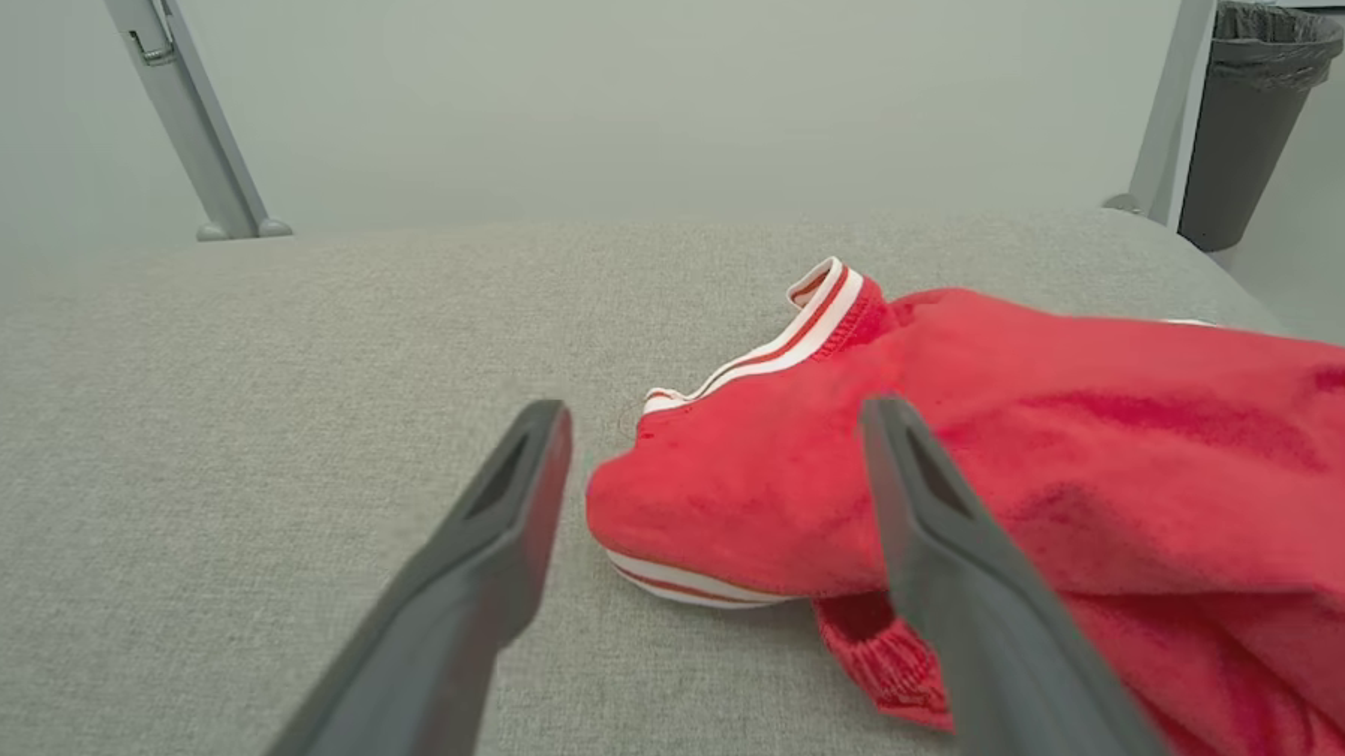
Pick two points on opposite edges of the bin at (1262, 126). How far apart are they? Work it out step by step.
Physical size ≈ 27.9 cm
Edge pixels: (1243, 234), (1283, 10)
Apparent size = √((1283 - 1243)² + (234 - 10)²) = 228 px
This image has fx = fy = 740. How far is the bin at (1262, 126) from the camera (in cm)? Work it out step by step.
Distance = focal length × physical size / apparent size = 740 × 27.9 / 228 = 90.6 cm
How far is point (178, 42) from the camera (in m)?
0.71
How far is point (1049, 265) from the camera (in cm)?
38.4
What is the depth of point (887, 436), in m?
0.10
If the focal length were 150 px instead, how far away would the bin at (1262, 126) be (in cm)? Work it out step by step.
Distance = focal length × physical size / apparent size = 150 × 27.9 / 228 = 18.4 cm
